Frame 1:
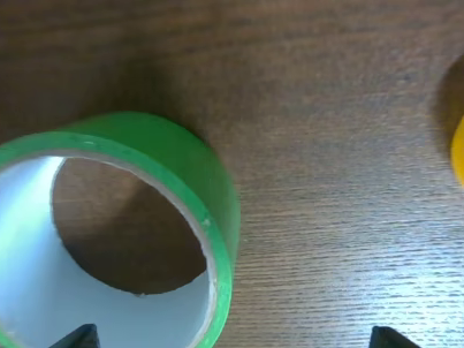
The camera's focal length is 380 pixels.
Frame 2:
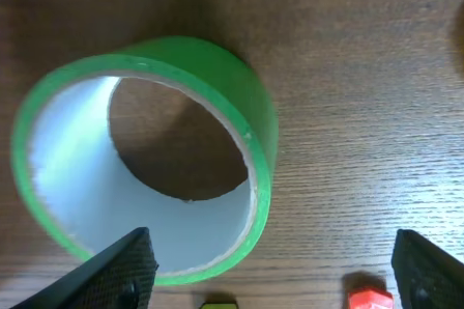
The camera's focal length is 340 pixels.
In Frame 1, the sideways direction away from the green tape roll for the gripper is right.
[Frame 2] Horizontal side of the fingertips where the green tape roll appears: left
